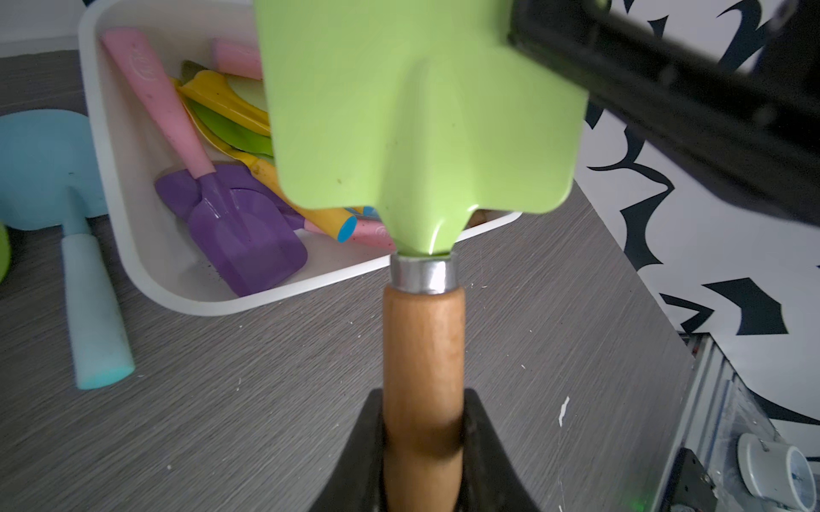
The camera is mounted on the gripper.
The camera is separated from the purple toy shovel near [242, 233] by 24 centimetres.
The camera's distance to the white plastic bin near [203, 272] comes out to 24 centimetres.
